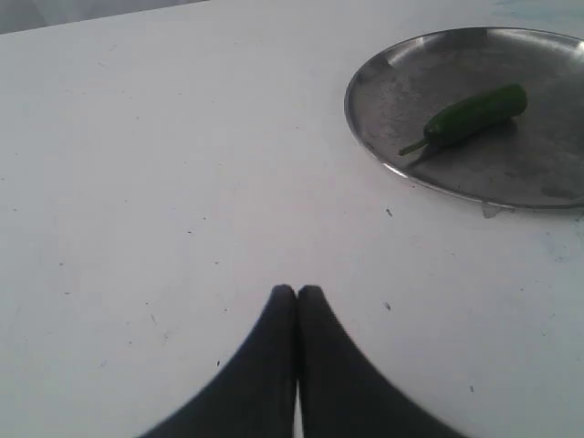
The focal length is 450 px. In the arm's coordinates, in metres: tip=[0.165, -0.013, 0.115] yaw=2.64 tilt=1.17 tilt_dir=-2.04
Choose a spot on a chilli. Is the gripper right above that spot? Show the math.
Chilli: pixel (474, 115)
Spot straight below the gripper: below the picture
Offset right in the picture: about 0.131 m
Offset up in the picture: about 0.229 m
Picture right, in the arm's axes = (cos(yaw), sin(yaw)) = (cos(2.64), sin(2.64)) = (-0.877, 0.481)
Picture up, in the arm's axes = (-sin(yaw), cos(yaw)) = (-0.481, -0.877)
Move = offset right * picture right + offset up * picture up = 0.131 * (-0.877, 0.481) + 0.229 * (-0.481, -0.877) = (-0.225, -0.138) m
Target = tip + move = (0.165, -0.013) + (-0.225, -0.138) = (-0.060, -0.151) m
Distance to move = sqrt((-0.225)^2 + (-0.138)^2) = 0.264 m
Lined up (within 0.02 m)? 0.264 >= 0.02, so no
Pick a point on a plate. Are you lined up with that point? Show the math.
Plate: pixel (383, 101)
Spot straight below the gripper: below the picture
Offset right in the picture: about 0.072 m
Offset up in the picture: about 0.288 m
Picture right, in the arm's axes = (cos(yaw), sin(yaw)) = (cos(2.64), sin(2.64)) = (-0.877, 0.481)
Picture up, in the arm's axes = (-sin(yaw), cos(yaw)) = (-0.481, -0.877)
Move = offset right * picture right + offset up * picture up = 0.072 * (-0.877, 0.481) + 0.288 * (-0.481, -0.877) = (-0.202, -0.218) m
Target = tip + move = (0.165, -0.013) + (-0.202, -0.218) = (-0.037, -0.231) m
Distance to move = sqrt((-0.202)^2 + (-0.218)^2) = 0.297 m
Lined up (within 0.02 m)? 0.297 >= 0.02, so no
